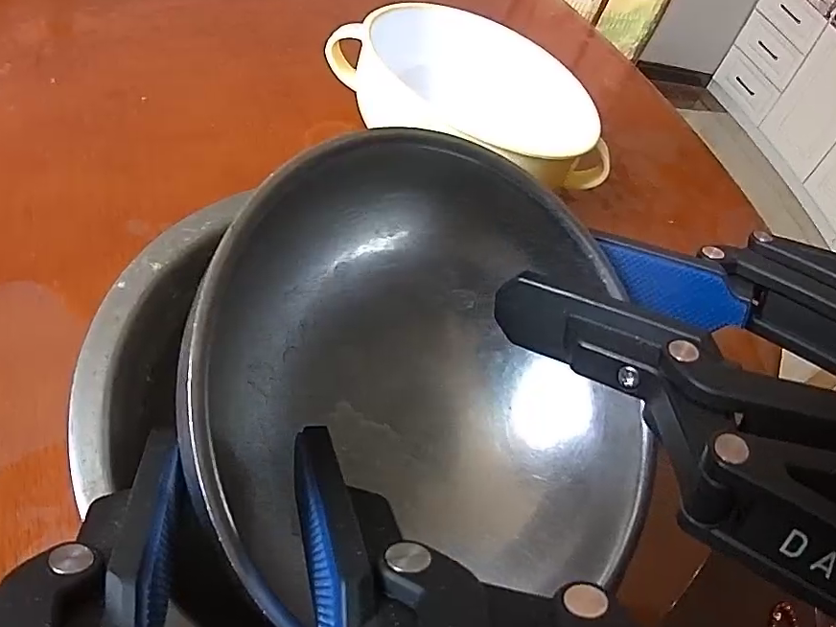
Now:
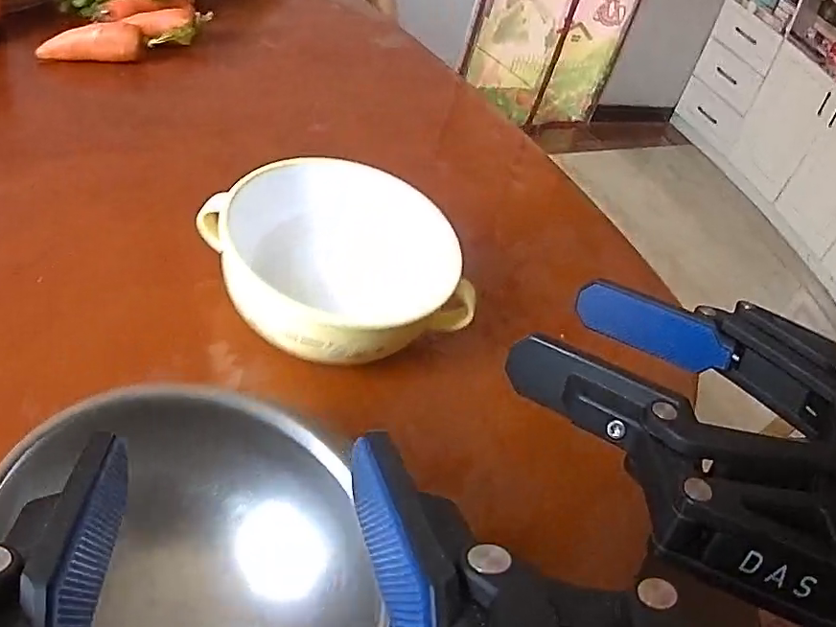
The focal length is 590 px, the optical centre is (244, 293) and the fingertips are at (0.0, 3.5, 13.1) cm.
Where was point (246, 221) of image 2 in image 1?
[387, 48]
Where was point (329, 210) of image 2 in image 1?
[456, 58]
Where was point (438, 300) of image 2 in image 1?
[583, 146]
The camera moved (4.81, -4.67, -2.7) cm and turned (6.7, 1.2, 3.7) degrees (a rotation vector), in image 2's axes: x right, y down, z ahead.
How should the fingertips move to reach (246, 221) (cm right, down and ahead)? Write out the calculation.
Same point in image 1: (387, 48)
Lens distortion: large, but it has little effect on this depth
With the camera's turn undone = (387, 48) rotated by (-6.7, -1.2, -3.7) degrees = (355, 119)
Disparity in x = 355 − 246 = 109 px
Pixels from centre = 355 − 244 = 111 px
Depth = (focal length × move right − pixels from centre × move ahead) / disparity = (590 × 4.81 − 111 × (-2.7)) / 109 = (2837.9 − (-299.7)) / 109 = 3137.6 / 109 = 28.8 cm
Right of the camera = (x − centre x) × depth / focal length = (246 − 244) × 28.8 / 590 = 0.1 cm
Down from the camera = (y − centre y) × depth / focal length = (221 − 293) × 28.8 / 590 = -3.5 cm
Offset = (right, down, depth) − fingertips = (0.1, -3.5, 28.8) − (0.0, 3.5, 13.1) = (0.1, -7.0, 15.7) cm
Would closing now pinch that exact spot? no
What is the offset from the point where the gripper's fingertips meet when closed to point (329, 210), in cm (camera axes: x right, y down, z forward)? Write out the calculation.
Same point in image 1: (456, 58)
Lens distortion: too large to triangulate
Depth ≈ 30.8 cm
Right of the camera = (x − centre x) × depth / focal length = (329 − 244) × 30.8 / 590 = 4.4 cm
Down from the camera = (y − centre y) × depth / focal length = (210 − 293) × 30.8 / 590 = -4.3 cm
Offset = (right, down, depth) − fingertips = (4.4, -4.3, 30.8) − (0.0, 3.5, 13.1) = (4.4, -7.8, 17.7) cm
Would closing now pinch that exact spot? no
